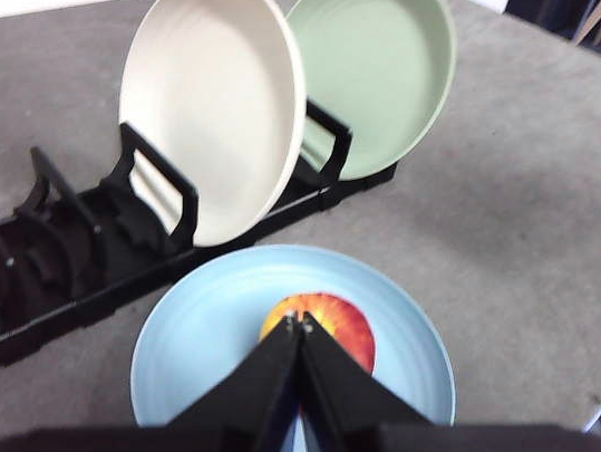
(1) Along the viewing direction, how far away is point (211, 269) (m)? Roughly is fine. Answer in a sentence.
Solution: From the viewpoint of this photo, point (211, 269) is 0.37 metres away.
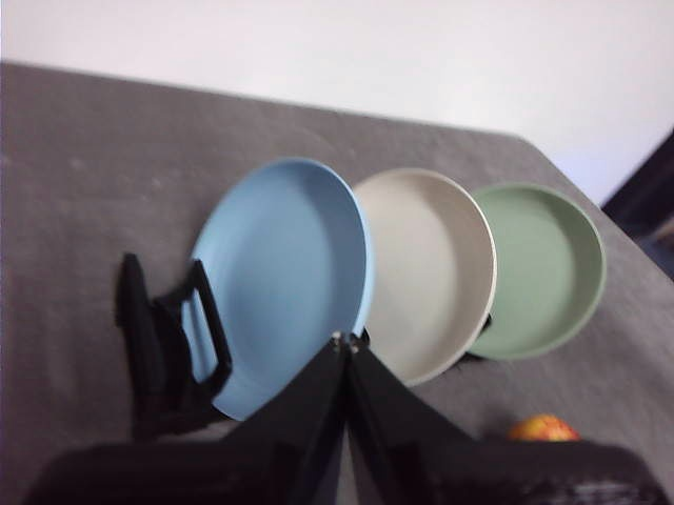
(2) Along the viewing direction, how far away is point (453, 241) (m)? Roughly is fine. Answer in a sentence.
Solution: From the viewpoint of this photo, point (453, 241) is 0.42 metres away.
